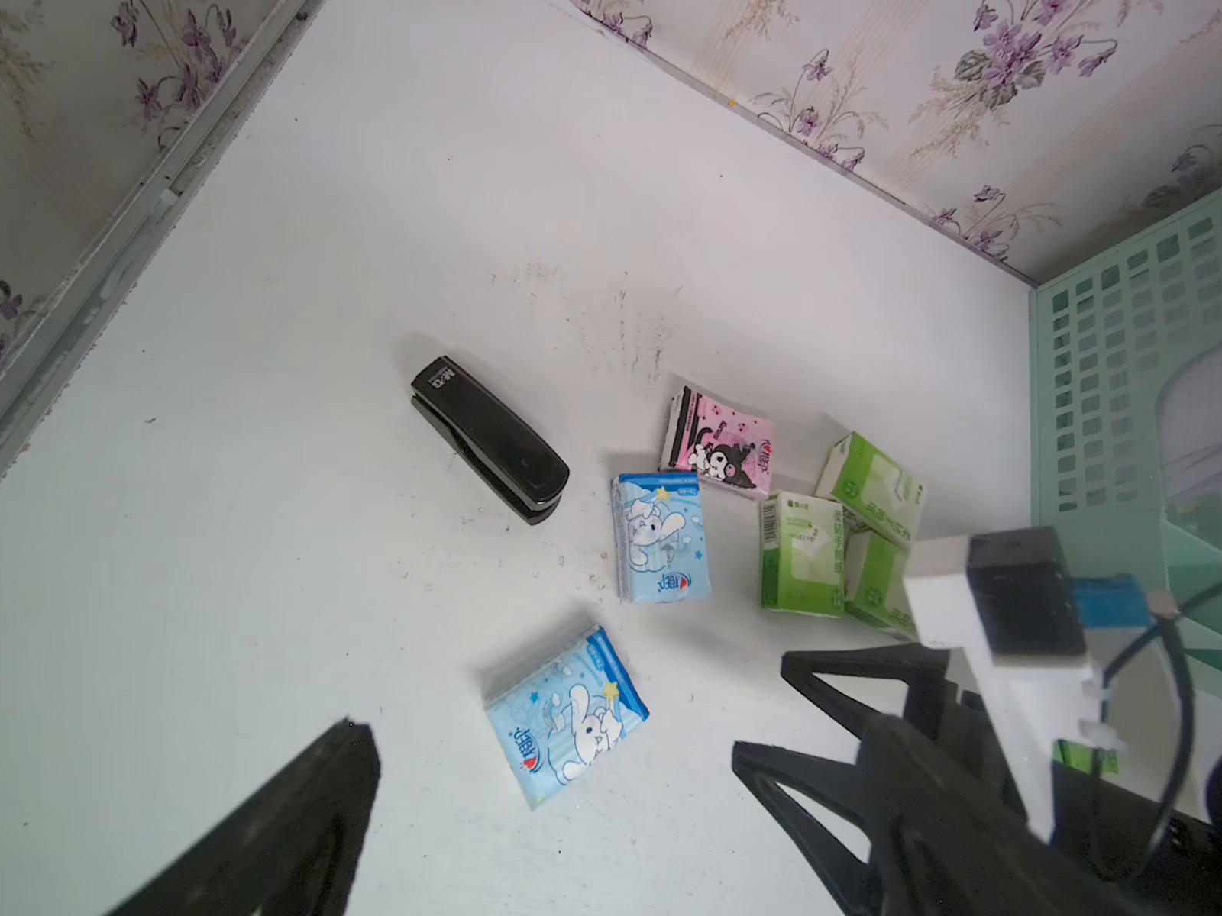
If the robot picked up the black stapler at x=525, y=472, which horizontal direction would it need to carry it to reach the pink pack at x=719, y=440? Right.
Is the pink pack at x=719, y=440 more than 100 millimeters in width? No.
